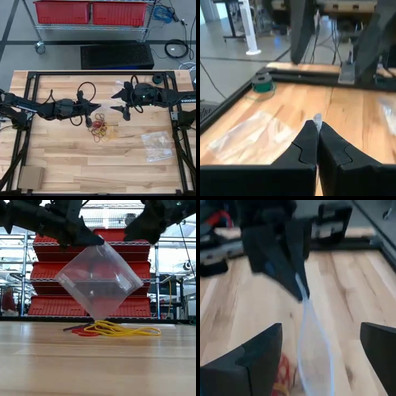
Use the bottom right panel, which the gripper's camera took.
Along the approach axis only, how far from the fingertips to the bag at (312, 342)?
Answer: 0.209m.
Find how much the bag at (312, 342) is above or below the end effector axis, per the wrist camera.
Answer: 0.153m down.
